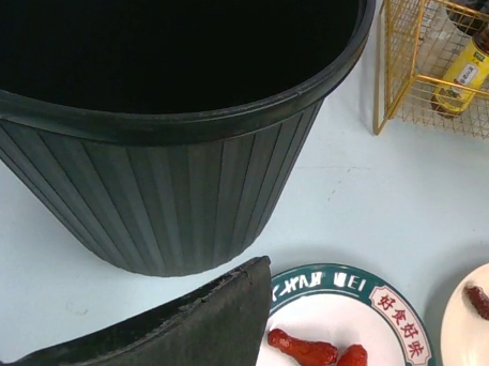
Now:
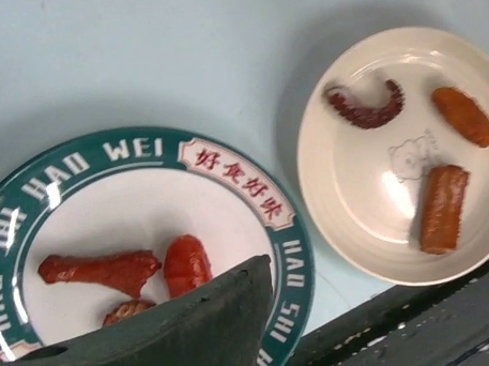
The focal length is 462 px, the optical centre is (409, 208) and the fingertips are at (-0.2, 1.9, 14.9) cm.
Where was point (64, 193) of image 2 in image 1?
[300, 294]
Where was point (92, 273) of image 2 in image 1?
[297, 347]
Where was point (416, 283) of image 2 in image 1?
out of view
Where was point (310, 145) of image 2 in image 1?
[450, 318]
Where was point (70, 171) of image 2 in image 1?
[310, 282]
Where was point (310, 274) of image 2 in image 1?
out of view
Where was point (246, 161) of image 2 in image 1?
[410, 310]
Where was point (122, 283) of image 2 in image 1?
[310, 360]
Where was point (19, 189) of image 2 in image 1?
[283, 282]
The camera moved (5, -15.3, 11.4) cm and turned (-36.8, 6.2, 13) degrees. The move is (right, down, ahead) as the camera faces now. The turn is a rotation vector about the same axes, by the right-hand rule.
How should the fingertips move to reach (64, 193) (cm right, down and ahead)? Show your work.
Same point in image 1: (300, 294)
Lens distortion: small
With the camera's turn undone = (300, 294) rotated by (36.8, -6.2, -13) degrees = (222, 14)
Shift in y = 14 - 193 = -179 px
Pixels from centre = 14 - 208 = -194 px
Depth = (focal length * move down - pixels from centre * move ahead) / shift = (462 * (-15.3) - (-194) * 11.4) / (-179) = (-7068.6 - (-2211.6)) / (-179) = -4857 / (-179) = 27.1 cm
Right of the camera: about -20.5 cm
Down from the camera: about -0.9 cm
Offset = (right, down, depth) - fingertips = (-20.5, -0.9, 27.1) - (-0.2, 1.9, 14.9) = (-20.3, -2.8, 12.2) cm
Between the fingers? no
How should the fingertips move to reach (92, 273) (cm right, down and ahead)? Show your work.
Same point in image 1: (297, 347)
Lens distortion: small
With the camera's turn undone = (297, 347) rotated by (36.8, -6.2, -13) degrees = (241, 71)
Shift in y = 71 - 273 = -202 px
Pixels from centre = 71 - 208 = -137 px
Depth = (focal length * move down - pixels from centre * move ahead) / shift = (462 * (-15.3) - (-137) * 11.4) / (-202) = (-7068.6 - (-1561.8)) / (-202) = -5506.8 / (-202) = 27.3 cm
Right of the camera: about -19.0 cm
Down from the camera: about 3.9 cm
Offset = (right, down, depth) - fingertips = (-19.0, 3.9, 27.3) - (-0.2, 1.9, 14.9) = (-18.8, 2.0, 12.4) cm
Between the fingers? no
